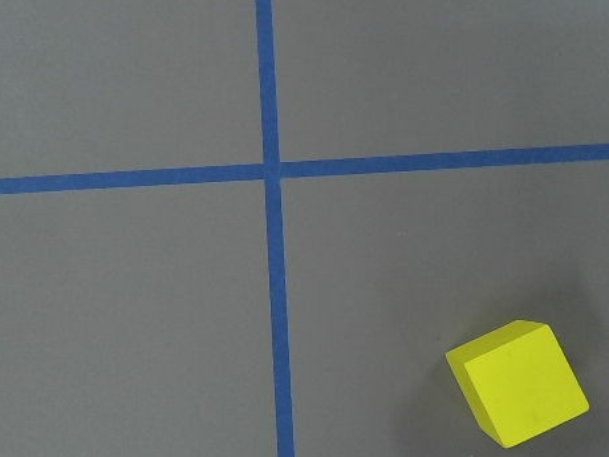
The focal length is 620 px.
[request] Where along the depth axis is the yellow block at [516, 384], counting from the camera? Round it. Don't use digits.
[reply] Thirty-two centimetres
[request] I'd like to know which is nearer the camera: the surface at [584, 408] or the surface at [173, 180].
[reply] The surface at [584, 408]
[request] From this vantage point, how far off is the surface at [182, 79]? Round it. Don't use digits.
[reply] Thirty-nine centimetres
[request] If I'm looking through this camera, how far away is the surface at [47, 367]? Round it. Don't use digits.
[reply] Thirty-seven centimetres
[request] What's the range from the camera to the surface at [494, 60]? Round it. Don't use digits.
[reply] Thirty-eight centimetres
